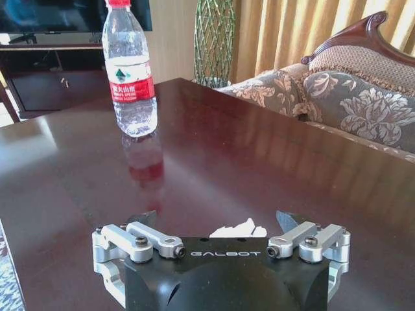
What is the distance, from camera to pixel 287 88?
1.318 m

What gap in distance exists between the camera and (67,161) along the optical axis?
377mm

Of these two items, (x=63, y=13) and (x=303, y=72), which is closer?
(x=303, y=72)

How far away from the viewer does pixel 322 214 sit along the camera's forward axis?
0.927 feet

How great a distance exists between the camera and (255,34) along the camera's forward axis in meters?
2.346

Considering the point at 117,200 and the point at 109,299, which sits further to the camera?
the point at 117,200

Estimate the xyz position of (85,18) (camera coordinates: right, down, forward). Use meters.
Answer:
(-0.944, -1.111, 2.006)

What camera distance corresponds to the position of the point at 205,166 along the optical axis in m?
0.362

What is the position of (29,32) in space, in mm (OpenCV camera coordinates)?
(-1370, -984, 1980)

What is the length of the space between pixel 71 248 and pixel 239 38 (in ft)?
8.550

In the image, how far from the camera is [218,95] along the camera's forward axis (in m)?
0.576

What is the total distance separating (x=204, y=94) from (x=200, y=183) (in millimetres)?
305

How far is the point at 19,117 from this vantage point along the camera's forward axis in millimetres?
2173

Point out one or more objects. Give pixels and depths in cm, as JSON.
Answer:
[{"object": "small white crumpled paper scrap", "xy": [237, 229], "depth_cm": 27.1}]

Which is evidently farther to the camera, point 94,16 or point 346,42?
point 94,16

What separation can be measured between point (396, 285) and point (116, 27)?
425 mm

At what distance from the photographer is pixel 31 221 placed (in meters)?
0.285

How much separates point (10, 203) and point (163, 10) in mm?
2528
